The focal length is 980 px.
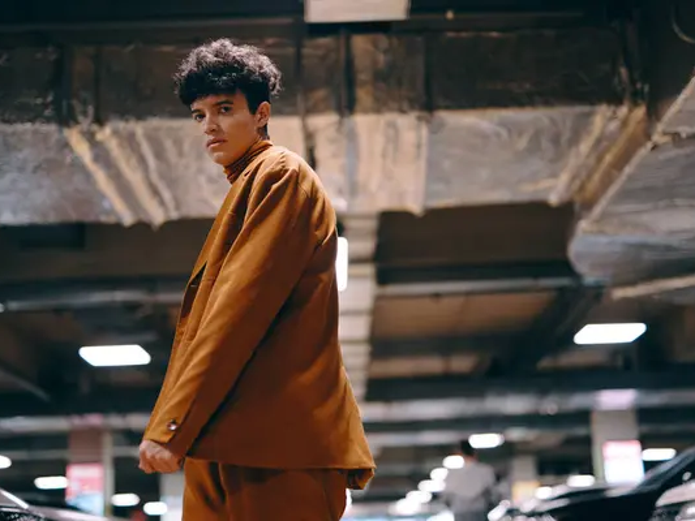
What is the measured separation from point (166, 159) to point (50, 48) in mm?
739

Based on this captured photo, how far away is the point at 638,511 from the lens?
5.62 m

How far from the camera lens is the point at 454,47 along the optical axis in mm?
4395

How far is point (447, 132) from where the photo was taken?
178 inches

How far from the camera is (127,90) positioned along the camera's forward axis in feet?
14.3

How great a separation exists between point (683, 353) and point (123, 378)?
27.0 ft

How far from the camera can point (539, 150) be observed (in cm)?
477

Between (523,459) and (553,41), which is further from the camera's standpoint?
(523,459)

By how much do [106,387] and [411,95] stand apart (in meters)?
11.0

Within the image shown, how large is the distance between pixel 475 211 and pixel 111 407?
6.62 meters

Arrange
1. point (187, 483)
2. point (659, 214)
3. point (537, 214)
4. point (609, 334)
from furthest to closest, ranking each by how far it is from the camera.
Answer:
point (609, 334), point (537, 214), point (659, 214), point (187, 483)

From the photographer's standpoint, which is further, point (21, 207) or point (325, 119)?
point (21, 207)

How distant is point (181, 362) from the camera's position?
174cm

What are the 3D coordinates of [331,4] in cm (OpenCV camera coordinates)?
(-6, -102, 387)

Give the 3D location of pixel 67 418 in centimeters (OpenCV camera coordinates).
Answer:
(-365, 206, 1266)

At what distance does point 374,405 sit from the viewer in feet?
41.1

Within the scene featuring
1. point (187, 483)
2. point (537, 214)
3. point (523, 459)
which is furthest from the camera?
point (523, 459)

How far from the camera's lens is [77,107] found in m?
4.35

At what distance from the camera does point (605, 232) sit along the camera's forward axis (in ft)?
18.1

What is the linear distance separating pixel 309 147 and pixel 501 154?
95cm

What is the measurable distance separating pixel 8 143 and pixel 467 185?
2.32 metres

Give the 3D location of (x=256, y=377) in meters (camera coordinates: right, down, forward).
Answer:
(-0.16, 0.21, 1.74)

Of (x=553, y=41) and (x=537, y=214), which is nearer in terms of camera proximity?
(x=553, y=41)
